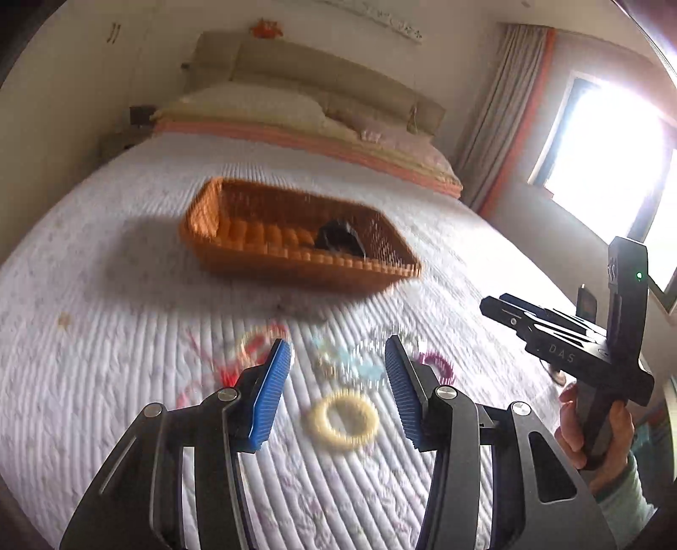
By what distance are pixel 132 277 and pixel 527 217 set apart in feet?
7.082

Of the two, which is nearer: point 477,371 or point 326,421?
point 326,421

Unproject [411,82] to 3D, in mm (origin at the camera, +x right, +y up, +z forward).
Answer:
(583, 1571, 1578)

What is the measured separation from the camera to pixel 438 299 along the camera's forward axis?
15.81 inches

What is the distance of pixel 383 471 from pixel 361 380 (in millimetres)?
91

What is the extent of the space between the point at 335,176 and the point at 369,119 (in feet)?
2.335

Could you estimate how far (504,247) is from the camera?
0.987 metres

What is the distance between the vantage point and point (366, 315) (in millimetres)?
313

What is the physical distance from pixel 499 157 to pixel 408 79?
97.0cm

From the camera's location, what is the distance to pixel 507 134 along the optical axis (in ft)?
5.082

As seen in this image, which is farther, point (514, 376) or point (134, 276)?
point (514, 376)

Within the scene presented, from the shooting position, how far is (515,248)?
3.616 feet

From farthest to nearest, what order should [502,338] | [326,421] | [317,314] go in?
1. [502,338]
2. [317,314]
3. [326,421]

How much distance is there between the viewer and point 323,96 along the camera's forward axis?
1399mm

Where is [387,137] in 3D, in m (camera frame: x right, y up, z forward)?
(0.258, 0.746, 1.208)

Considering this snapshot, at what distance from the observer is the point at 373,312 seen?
0.323 meters

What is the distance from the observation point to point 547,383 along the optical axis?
1.036ft

